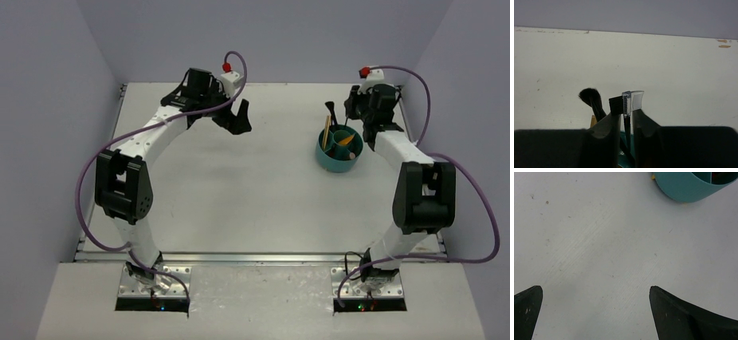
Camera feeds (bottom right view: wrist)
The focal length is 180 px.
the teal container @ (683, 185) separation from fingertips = 276 millimeters
